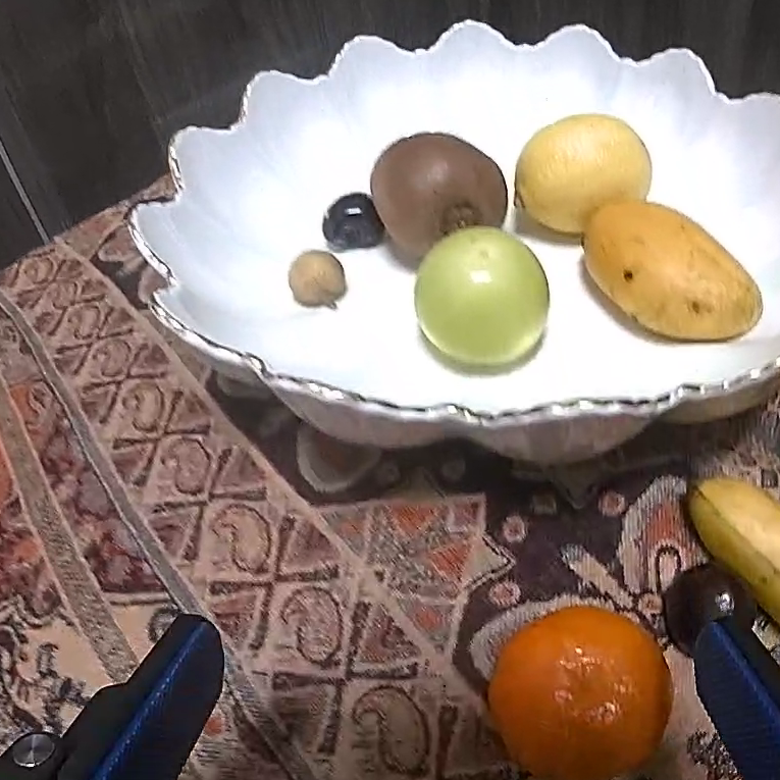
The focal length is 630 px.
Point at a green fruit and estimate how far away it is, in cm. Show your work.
Location: (481, 297)
Endpoints: (481, 226), (481, 373)
Size in the image = 373 - 226 = 147 px
True size ~ 5.1 cm
Depth = focal length * true size / size in the image = 630 * 5.1 / 147 = 21.9 cm
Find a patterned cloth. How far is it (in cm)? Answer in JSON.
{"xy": [283, 571], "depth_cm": 19.2}
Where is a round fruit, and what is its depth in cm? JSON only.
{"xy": [703, 596], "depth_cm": 16.0}
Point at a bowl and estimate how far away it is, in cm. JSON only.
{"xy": [771, 173], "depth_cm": 23.8}
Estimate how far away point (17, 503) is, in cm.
21.0
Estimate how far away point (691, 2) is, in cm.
35.1
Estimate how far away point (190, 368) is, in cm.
24.7
